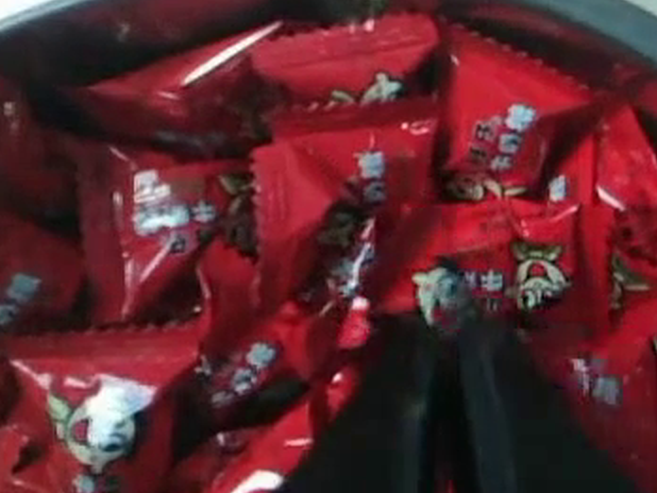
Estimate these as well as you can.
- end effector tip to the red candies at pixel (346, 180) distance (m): 0.047
